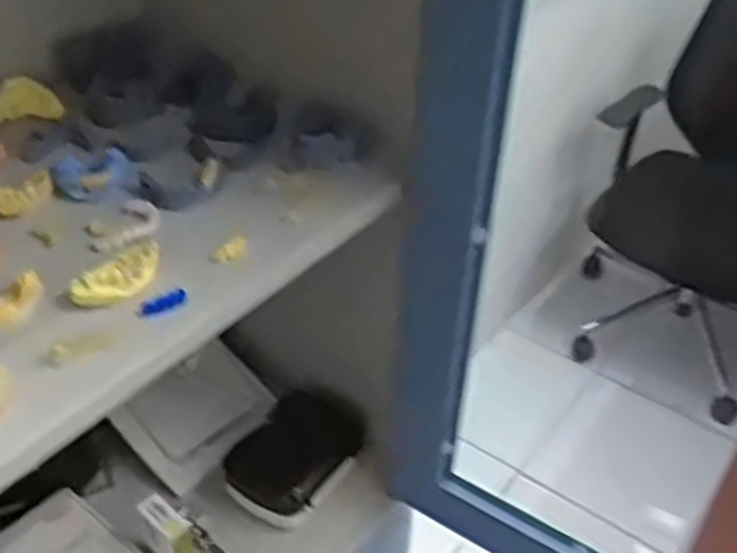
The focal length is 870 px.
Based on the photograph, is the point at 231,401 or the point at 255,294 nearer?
the point at 255,294

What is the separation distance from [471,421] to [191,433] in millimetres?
1141

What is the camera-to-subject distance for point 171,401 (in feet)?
3.19

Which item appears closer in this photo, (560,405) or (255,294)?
(255,294)

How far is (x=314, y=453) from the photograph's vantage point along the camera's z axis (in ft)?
3.02

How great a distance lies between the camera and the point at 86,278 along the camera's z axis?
577 millimetres

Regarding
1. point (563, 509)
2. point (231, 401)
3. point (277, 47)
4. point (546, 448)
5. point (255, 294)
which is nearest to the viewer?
point (255, 294)

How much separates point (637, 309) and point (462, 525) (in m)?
1.22

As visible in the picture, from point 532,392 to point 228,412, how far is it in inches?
43.44

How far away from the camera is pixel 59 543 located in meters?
0.83

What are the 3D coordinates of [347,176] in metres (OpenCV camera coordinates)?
(-0.018, -0.083, 0.720)

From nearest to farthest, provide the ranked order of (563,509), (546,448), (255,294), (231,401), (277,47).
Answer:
(255,294) → (277,47) → (231,401) → (563,509) → (546,448)

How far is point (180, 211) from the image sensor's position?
665 mm

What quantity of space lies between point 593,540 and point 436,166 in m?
1.17

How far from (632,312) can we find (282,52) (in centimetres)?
137.0

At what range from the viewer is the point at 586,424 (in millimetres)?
1976

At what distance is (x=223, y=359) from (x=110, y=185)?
374mm

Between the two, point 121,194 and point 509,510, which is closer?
point 121,194

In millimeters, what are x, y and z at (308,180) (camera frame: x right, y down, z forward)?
(-49, -79, 713)

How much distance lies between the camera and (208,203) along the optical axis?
0.67 meters

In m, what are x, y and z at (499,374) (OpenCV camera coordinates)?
(0.297, 0.221, 1.975)

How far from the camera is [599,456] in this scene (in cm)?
201.7

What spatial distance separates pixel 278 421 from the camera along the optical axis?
92.3 centimetres
